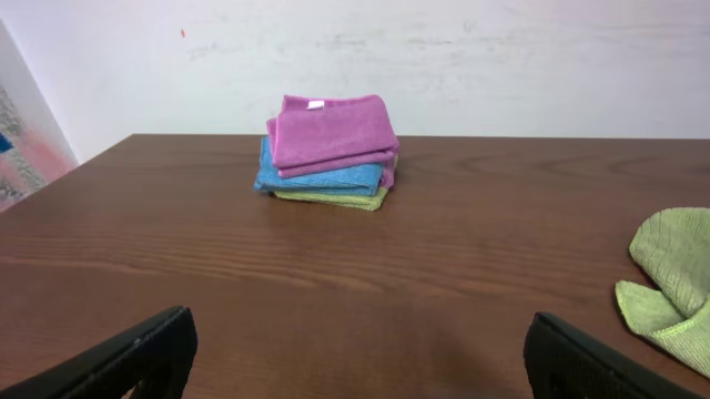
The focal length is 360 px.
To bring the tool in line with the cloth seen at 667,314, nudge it right.
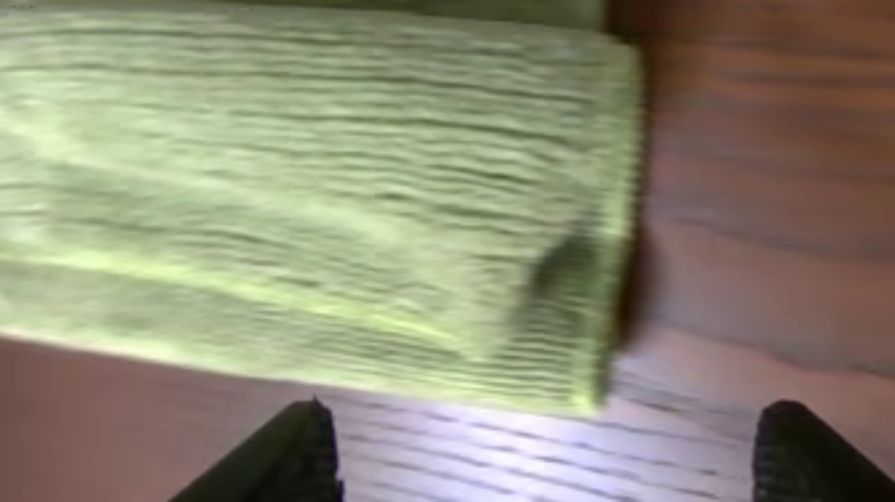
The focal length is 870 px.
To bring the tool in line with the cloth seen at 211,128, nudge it left.
